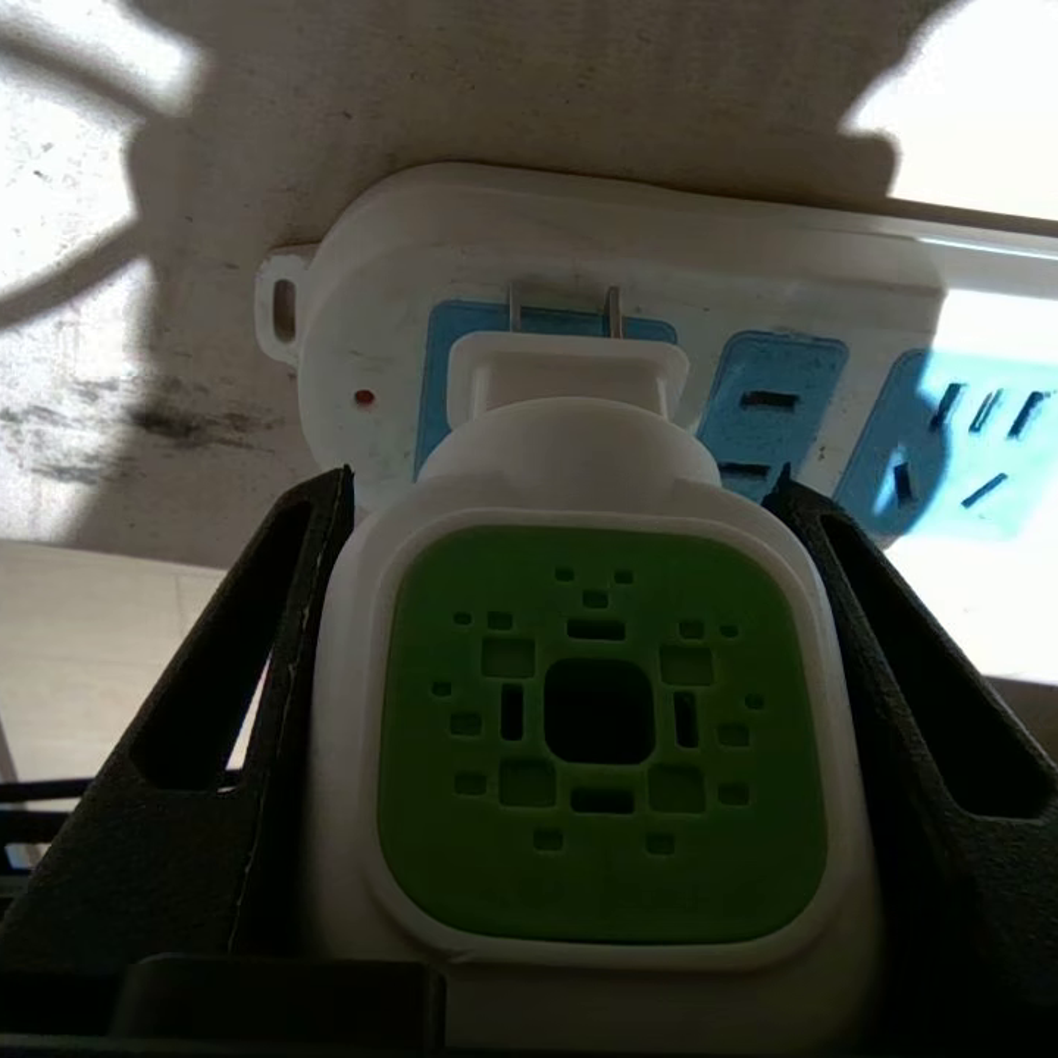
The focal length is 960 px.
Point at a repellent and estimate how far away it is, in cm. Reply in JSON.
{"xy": [598, 733], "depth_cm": 8.6}
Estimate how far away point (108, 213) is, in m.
0.159
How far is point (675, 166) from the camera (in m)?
0.153
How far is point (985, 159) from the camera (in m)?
0.150
